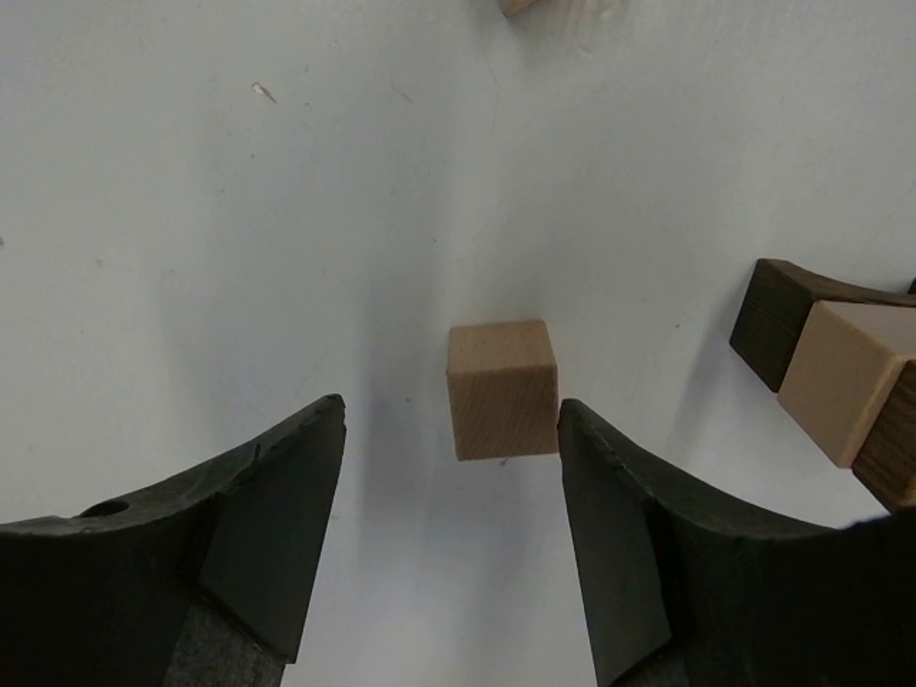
The lateral offset of the loose tan cube from the gripper fingertips is 1.4 cm to the right.
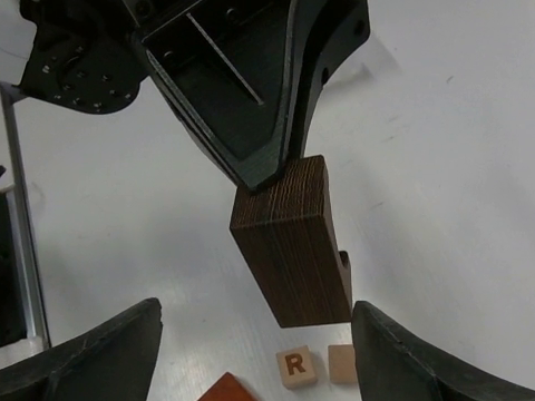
The lateral offset of the block at column 295, row 253 from the gripper fingertips is 1.3 cm to the right.
